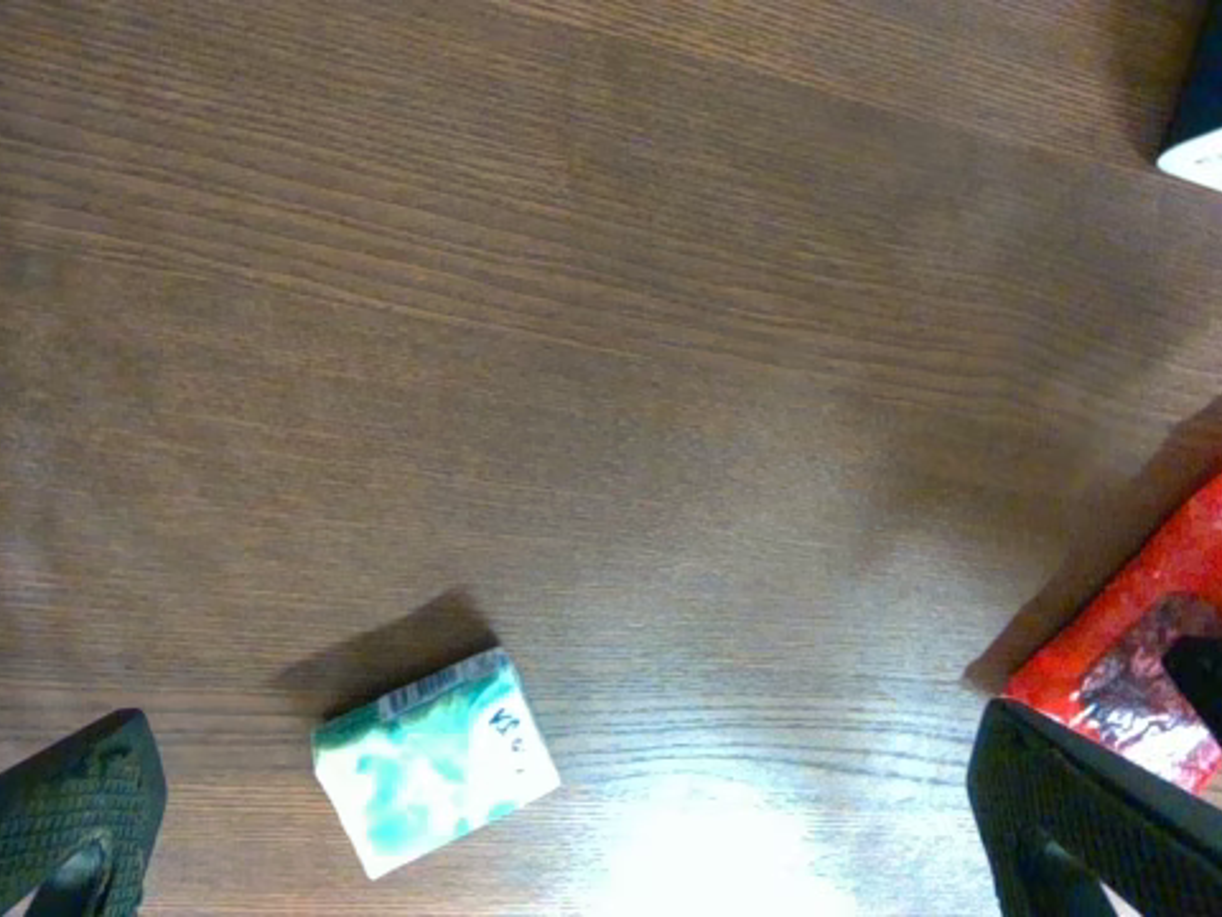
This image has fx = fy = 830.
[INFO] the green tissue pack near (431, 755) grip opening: 7.2 centimetres
